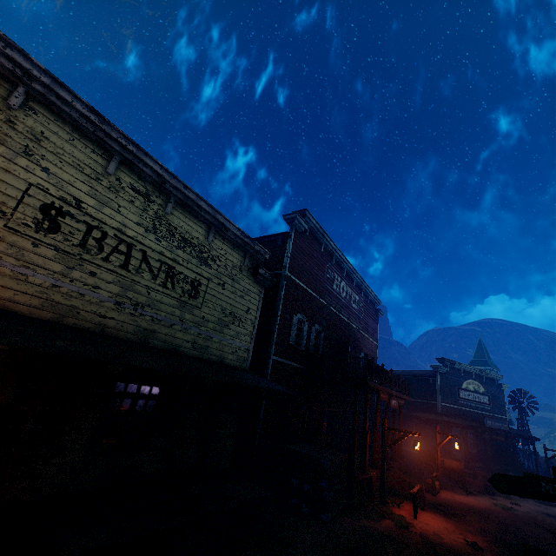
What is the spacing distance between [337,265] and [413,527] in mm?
13237

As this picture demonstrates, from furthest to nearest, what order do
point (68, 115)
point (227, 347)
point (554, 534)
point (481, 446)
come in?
point (481, 446)
point (554, 534)
point (227, 347)
point (68, 115)

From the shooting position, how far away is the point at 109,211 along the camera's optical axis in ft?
22.3

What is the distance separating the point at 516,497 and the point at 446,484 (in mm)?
5070

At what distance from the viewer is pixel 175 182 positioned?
8.09 metres

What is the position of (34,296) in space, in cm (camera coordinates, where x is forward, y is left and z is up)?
(552, 483, -37)

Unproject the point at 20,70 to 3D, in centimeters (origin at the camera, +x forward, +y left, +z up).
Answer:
(543, 503, 405)

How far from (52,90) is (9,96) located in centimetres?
76

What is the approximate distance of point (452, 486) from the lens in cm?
1705

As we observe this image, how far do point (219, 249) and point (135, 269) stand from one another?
308 centimetres

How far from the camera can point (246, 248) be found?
34.9 feet

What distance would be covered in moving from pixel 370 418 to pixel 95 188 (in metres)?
23.4

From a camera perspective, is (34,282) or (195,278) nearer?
(34,282)

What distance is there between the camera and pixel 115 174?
22.9 feet

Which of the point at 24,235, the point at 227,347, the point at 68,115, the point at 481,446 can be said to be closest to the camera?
the point at 24,235

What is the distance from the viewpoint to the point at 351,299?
67.3ft

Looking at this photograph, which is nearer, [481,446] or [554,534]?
[554,534]

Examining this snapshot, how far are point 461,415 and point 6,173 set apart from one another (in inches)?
1265

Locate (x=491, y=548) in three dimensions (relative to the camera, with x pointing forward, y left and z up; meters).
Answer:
(9.58, -7.35, -9.32)

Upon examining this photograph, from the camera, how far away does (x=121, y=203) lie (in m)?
7.05

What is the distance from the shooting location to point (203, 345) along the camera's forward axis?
8.85 metres

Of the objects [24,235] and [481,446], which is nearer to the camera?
[24,235]

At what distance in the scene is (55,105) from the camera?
5.95 m
